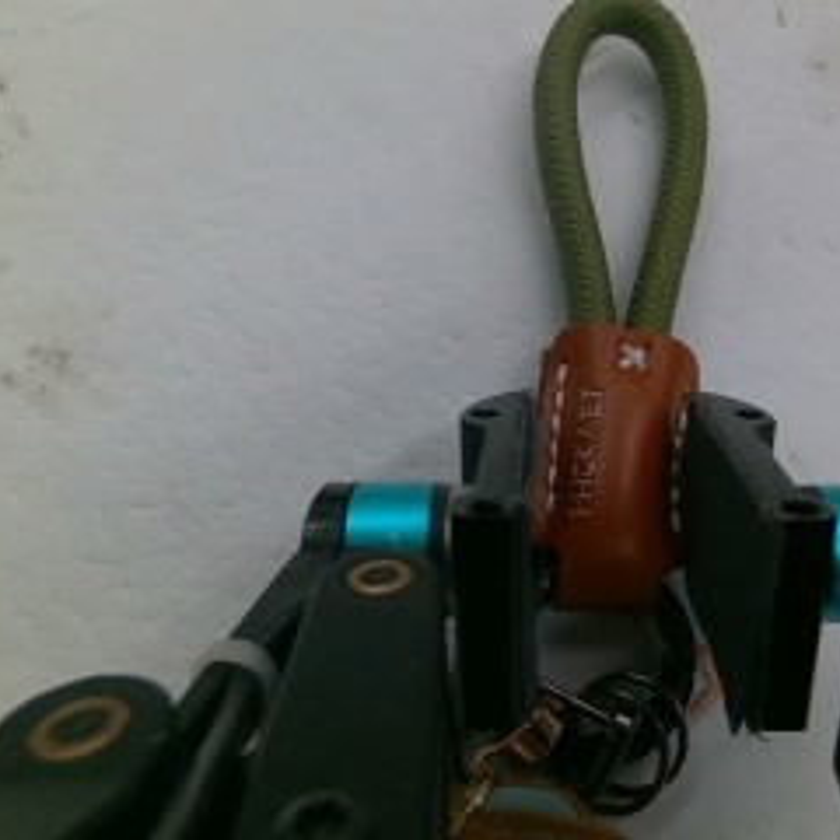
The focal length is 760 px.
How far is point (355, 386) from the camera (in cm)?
11.8
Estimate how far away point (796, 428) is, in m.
0.120
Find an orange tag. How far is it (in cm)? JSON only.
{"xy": [621, 376], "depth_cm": 9.4}
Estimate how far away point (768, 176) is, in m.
0.134
